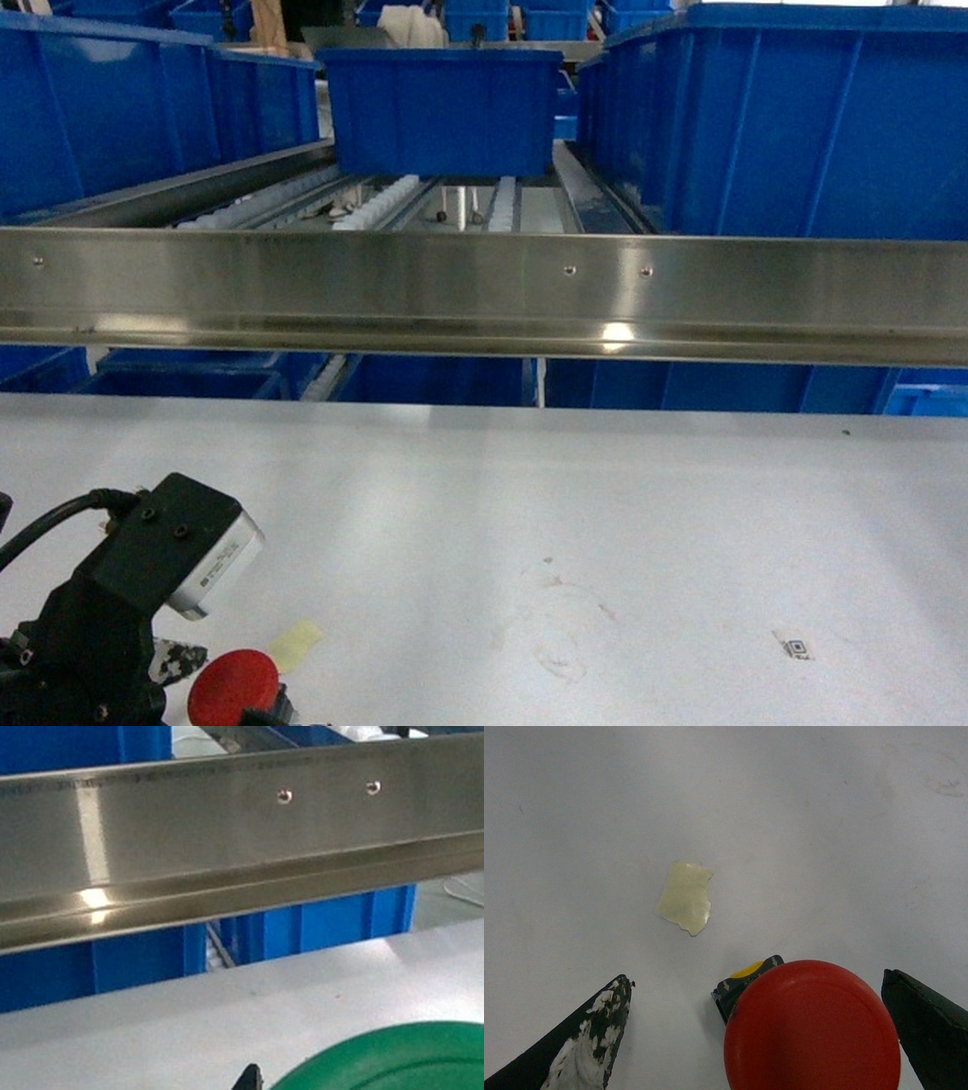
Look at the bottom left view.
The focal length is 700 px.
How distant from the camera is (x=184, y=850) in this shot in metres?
0.400

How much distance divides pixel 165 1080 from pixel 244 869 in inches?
5.40

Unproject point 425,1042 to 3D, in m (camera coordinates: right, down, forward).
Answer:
(0.023, 0.017, 0.086)

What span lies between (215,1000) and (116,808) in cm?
16.8

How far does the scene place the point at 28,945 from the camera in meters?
0.397

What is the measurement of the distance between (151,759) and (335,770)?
0.105 metres

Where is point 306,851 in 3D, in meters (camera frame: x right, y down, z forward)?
(0.040, -0.035, 0.430)

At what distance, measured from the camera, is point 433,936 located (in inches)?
21.57

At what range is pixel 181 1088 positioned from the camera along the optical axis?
1.382 ft

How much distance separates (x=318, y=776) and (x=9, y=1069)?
25.5 centimetres

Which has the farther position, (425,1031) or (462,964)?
(462,964)

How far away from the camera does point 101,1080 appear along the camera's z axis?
426 mm

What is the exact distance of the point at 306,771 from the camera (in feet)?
1.310

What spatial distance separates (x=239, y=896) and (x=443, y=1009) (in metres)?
0.169

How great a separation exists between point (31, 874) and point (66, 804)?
4.4cm

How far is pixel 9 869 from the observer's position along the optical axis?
371 mm

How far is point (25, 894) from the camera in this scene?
0.383 metres

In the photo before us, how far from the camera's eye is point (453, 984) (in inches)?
19.76

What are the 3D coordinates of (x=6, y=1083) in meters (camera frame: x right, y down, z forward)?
(-0.139, 0.104, 0.424)
